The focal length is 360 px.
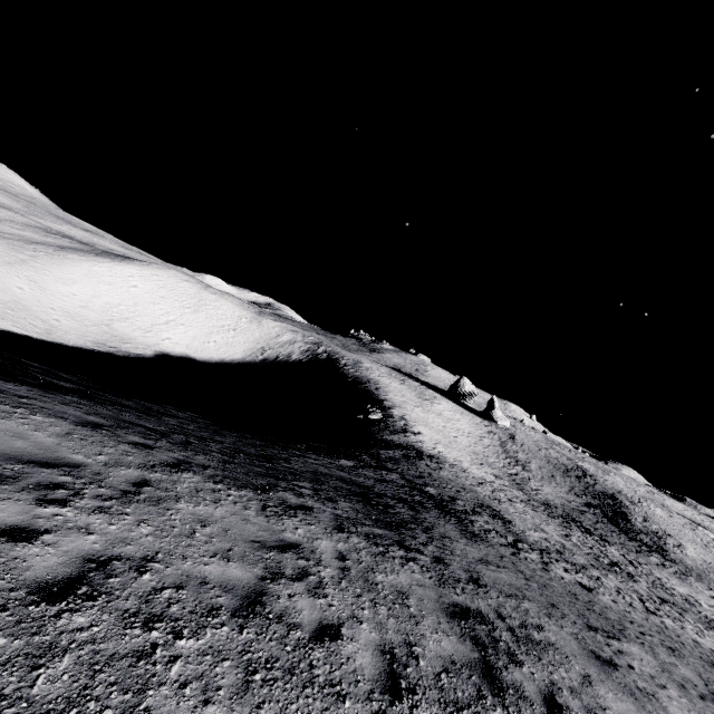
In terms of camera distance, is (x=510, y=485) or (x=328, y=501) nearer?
(x=328, y=501)

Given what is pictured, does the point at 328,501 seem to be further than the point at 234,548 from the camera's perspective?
Yes

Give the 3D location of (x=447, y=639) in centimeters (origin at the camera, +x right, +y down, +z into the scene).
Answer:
(159, 494, 623)

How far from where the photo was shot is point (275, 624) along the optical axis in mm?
4719

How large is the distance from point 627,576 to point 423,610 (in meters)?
28.3

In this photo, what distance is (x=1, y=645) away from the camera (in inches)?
120

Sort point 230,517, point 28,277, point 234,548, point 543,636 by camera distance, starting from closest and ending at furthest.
point 234,548 → point 230,517 → point 543,636 → point 28,277

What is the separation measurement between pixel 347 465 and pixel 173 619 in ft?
52.4

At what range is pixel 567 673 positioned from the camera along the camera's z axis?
7086 mm

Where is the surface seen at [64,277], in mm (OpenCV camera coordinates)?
(-60037, -16353, 73188)

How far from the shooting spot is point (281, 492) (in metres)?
9.45

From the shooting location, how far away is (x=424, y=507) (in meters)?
17.0

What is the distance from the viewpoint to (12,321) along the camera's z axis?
187ft

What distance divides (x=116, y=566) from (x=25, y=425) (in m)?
4.02

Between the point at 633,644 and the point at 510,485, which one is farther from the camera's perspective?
the point at 510,485

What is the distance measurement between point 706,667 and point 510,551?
22.2ft

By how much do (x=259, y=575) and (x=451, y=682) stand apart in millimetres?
3214

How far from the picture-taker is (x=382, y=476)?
20.7m

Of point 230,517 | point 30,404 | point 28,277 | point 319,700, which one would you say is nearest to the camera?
point 319,700

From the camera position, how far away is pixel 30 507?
15.5 feet

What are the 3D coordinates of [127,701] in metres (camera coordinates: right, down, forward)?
(-1.98, 2.98, 3.09)

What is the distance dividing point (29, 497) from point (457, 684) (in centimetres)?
663

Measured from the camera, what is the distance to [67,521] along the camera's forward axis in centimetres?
477
